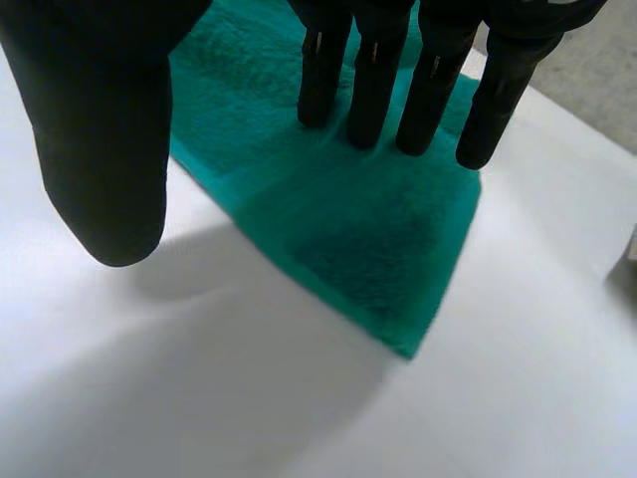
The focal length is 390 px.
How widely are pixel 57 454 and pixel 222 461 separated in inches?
1.66

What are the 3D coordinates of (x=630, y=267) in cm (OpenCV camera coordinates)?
(19.9, 2.0, 24.4)

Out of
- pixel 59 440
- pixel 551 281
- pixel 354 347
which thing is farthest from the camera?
pixel 551 281

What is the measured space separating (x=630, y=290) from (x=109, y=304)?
267 millimetres

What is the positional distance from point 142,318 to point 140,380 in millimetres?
20

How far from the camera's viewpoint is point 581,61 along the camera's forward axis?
0.498 meters

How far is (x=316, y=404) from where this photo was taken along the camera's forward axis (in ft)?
0.407

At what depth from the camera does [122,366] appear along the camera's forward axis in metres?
0.116

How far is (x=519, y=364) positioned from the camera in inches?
6.34

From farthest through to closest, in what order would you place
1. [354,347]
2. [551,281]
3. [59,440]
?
[551,281] → [354,347] → [59,440]

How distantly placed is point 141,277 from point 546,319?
17.8 centimetres

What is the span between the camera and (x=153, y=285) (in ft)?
0.438

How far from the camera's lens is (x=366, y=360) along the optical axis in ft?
0.460

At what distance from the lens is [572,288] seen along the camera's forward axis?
206 millimetres

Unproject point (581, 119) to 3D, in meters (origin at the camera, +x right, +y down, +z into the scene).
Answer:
(0.355, -0.155, 0.516)

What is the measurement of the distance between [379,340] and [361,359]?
0.012m

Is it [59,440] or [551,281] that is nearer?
[59,440]

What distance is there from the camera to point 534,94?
0.519m

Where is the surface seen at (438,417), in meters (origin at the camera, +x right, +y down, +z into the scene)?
(0.043, 0.063, 0.135)

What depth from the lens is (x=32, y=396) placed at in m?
0.106

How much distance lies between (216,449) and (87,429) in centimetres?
3.5

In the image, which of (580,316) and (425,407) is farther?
(580,316)
